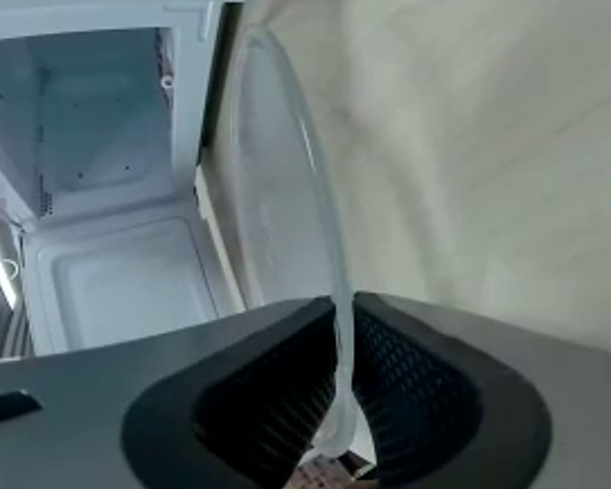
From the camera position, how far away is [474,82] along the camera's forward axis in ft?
0.286

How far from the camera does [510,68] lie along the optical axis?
0.247 feet

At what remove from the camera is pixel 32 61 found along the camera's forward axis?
1.300 feet

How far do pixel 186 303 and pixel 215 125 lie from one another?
0.225 metres

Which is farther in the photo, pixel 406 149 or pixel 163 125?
pixel 163 125

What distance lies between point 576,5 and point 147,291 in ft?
1.556

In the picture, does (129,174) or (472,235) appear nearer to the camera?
(472,235)

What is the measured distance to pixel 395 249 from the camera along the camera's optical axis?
0.498 ft

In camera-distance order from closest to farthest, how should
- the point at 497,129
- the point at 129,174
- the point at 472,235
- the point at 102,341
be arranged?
the point at 497,129 → the point at 472,235 → the point at 102,341 → the point at 129,174

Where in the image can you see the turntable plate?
[271,199]

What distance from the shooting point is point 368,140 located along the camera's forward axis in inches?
5.62

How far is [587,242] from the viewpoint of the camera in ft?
0.250

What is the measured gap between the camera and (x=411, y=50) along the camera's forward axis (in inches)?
4.07

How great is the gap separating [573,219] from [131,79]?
2.011 ft

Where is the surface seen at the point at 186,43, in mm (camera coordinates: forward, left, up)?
(227, 98, 148)

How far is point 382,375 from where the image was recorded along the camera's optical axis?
0.339 feet

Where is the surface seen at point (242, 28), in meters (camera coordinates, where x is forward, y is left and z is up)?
(0.229, 0.055, 0.165)

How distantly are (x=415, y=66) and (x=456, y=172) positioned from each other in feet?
0.135
